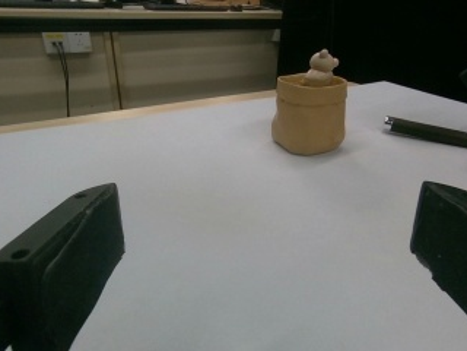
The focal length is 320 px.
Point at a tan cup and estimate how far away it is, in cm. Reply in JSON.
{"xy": [308, 120], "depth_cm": 33.6}
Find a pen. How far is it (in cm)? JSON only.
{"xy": [438, 135], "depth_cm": 39.9}
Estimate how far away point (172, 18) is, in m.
1.304
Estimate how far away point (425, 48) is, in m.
1.017
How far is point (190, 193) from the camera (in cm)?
28.6
